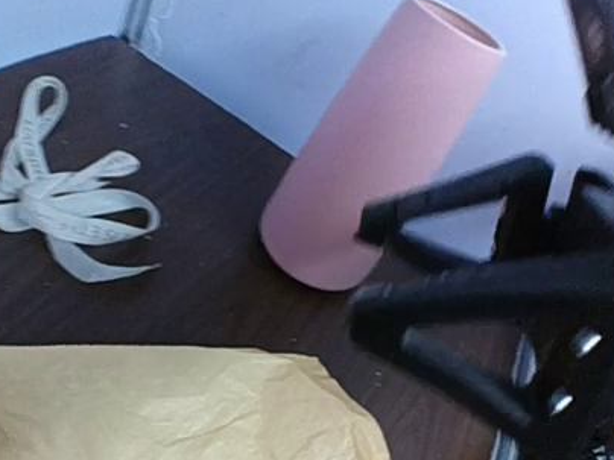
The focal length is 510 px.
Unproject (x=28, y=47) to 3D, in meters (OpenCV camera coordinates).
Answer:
(-0.355, -0.242, 0.567)

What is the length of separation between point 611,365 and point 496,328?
495 millimetres

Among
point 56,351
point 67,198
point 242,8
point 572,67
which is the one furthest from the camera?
point 242,8

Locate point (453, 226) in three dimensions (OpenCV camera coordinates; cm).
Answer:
(18.6, -0.6, 63.3)

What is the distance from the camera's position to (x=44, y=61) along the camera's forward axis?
578mm

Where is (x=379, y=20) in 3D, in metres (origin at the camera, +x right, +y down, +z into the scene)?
(0.085, -0.253, 0.577)

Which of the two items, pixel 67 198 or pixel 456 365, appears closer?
pixel 456 365

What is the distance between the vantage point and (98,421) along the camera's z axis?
0.305m

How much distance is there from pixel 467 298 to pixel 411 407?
0.349 meters

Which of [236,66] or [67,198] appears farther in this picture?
[236,66]

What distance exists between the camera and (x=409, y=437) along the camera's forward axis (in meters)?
0.414

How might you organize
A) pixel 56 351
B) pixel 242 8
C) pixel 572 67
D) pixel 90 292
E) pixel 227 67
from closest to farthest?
pixel 56 351
pixel 90 292
pixel 572 67
pixel 242 8
pixel 227 67

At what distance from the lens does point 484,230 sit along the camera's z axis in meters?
0.617

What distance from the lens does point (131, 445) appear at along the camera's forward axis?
0.303m

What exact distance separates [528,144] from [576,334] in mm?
492

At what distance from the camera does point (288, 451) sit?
0.346m

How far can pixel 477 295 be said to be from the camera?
124 mm

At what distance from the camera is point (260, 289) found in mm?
465

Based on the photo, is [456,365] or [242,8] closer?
[456,365]

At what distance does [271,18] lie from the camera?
0.640 m

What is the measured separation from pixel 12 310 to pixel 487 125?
20.71 inches

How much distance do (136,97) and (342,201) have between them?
325 millimetres

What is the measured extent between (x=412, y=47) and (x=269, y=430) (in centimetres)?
29.6
